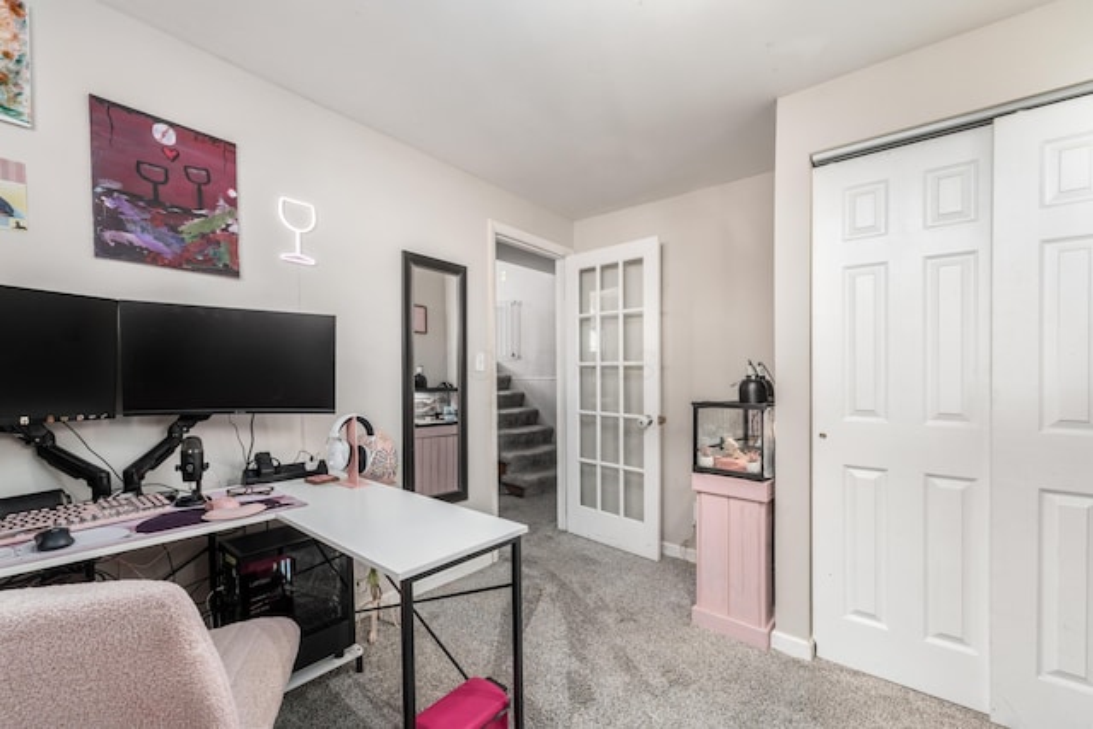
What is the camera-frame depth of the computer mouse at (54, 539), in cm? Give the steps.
Edges: (35, 546), (74, 539)
True size parallel to the image plane ≈ 10.3 cm
Size in pixels = √((74 − 35)² + (546 − 539)²) = 40 px
Focal length ≈ 460 px
Distance = focal length × true size / size in pixels = 460 × 10.3 / 40 = 118.5 cm
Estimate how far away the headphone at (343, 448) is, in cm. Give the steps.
Edges: (345, 415), (345, 472)
True size parallel to the image plane ≈ 24.4 cm
Size in pixels = 472 − 415 = 57 px
Distance = focal length × true size / size in pixels = 460 × 24.4 / 57 = 196.9 cm
